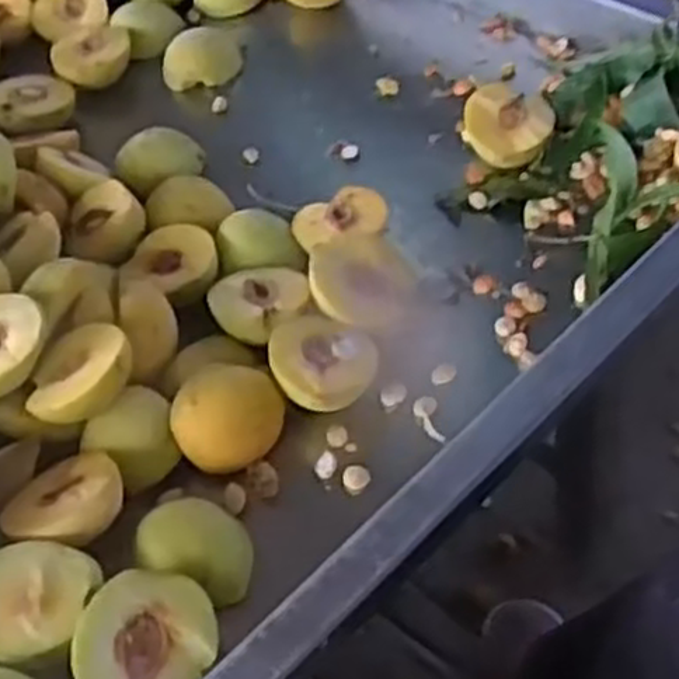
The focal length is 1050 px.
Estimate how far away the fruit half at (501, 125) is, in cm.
71.4
